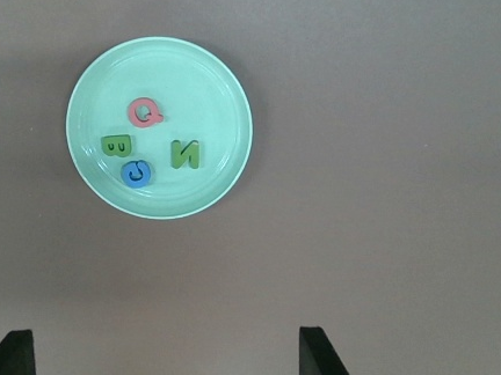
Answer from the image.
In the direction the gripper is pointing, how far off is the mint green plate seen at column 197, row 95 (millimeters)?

334 mm more.

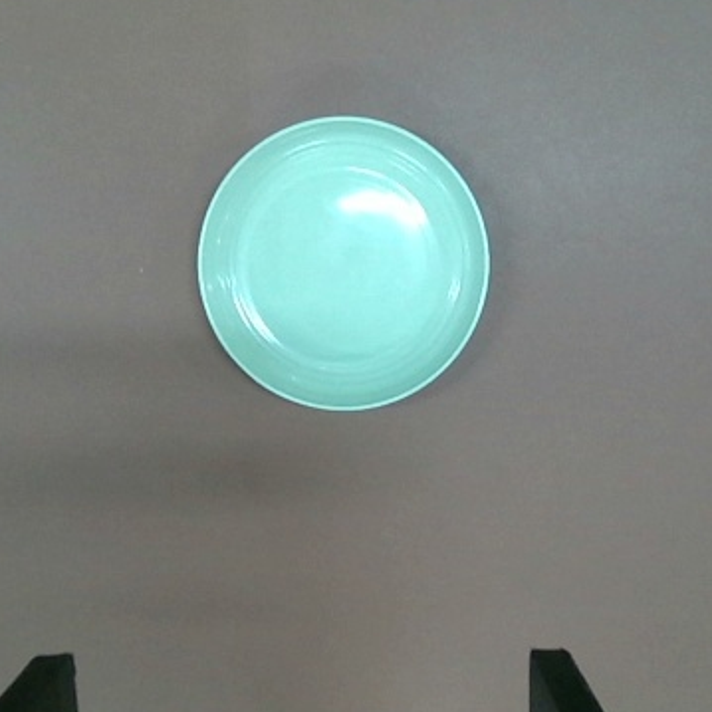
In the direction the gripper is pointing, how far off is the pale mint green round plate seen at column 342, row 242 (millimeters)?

389 mm more.

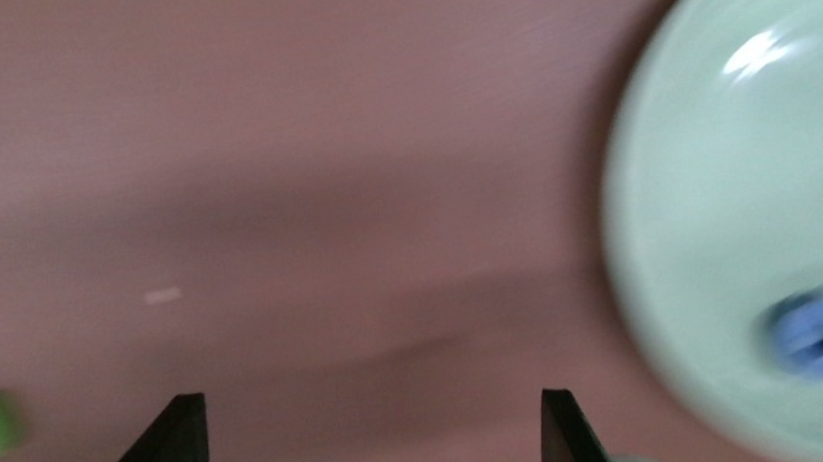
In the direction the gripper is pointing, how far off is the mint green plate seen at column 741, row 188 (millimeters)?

45 mm more.

